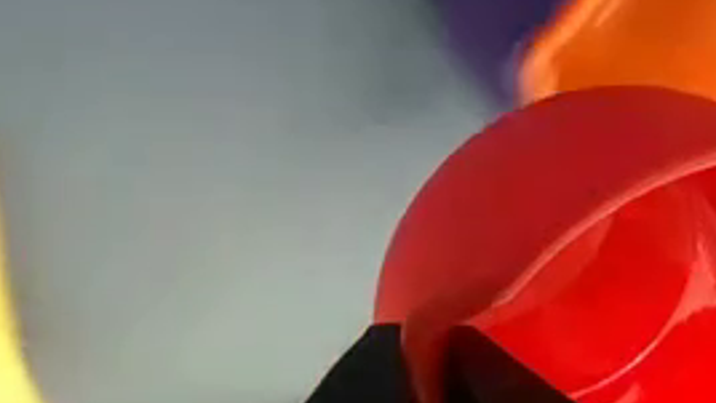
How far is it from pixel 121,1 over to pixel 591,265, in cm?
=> Estimated: 12 centimetres.
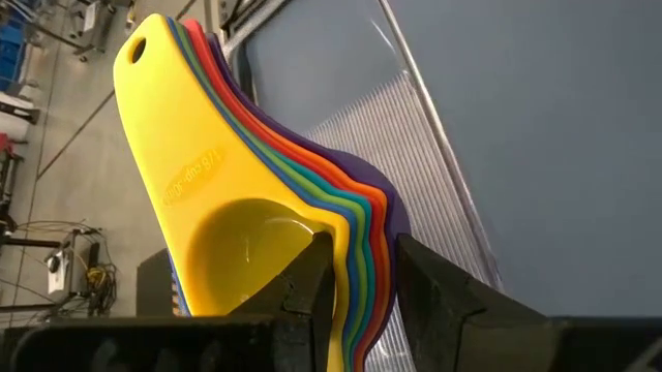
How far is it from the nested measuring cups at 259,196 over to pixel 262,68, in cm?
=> Estimated: 29 centimetres.
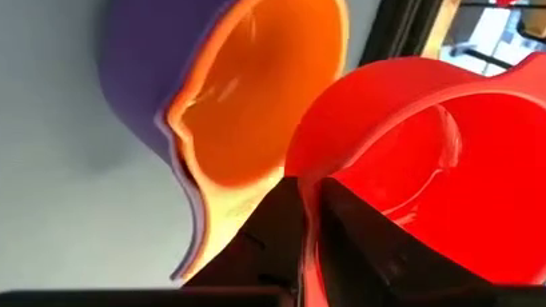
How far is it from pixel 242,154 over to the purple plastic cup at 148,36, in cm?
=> Estimated: 6 centimetres.
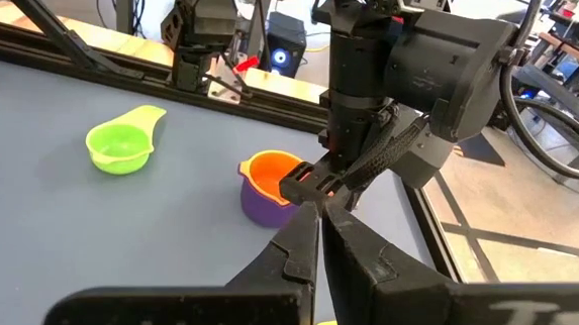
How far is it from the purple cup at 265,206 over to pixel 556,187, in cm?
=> Estimated: 307 centimetres.
